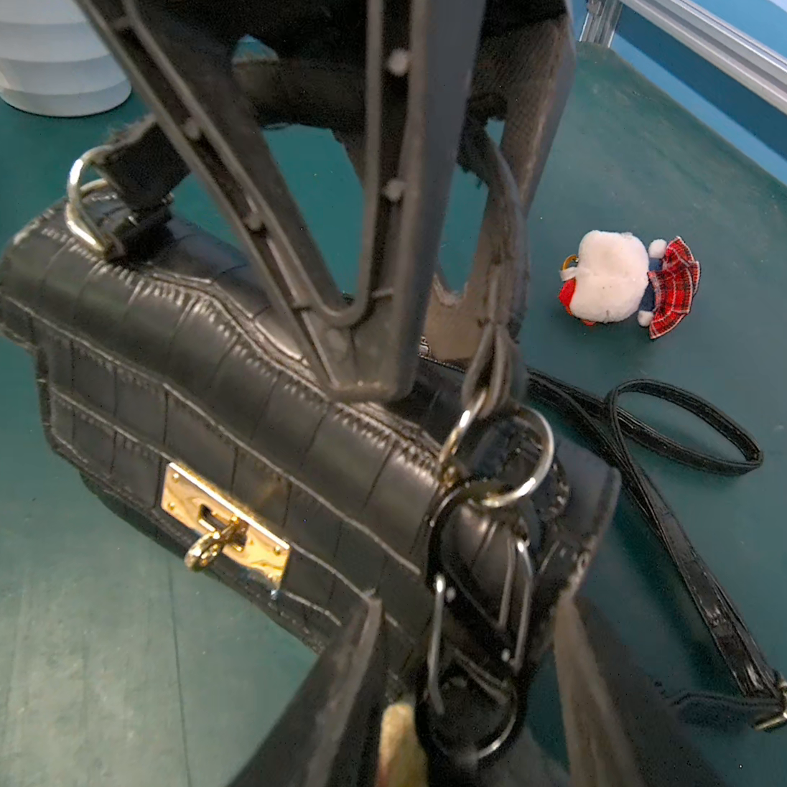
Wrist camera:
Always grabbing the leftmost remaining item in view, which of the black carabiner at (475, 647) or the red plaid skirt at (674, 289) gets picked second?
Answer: The red plaid skirt
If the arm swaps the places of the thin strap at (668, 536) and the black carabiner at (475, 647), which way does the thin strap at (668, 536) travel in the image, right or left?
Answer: Left
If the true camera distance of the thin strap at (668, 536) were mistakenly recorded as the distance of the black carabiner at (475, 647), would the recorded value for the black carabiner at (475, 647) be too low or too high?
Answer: Too high
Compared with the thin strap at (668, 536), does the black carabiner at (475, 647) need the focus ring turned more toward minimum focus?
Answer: Yes
